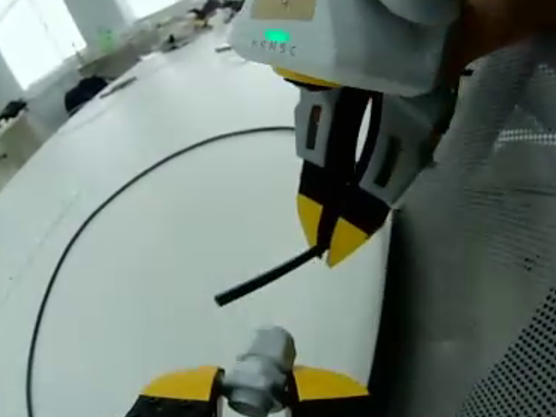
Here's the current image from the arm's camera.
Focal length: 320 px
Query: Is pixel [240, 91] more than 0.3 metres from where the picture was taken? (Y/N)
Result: Y
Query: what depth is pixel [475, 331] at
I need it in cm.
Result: 20.7 centimetres
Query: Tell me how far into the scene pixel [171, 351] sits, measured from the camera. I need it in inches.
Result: 10.4 inches
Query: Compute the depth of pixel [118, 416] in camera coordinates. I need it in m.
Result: 0.223 metres
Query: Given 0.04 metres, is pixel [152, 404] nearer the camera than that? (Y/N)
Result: N
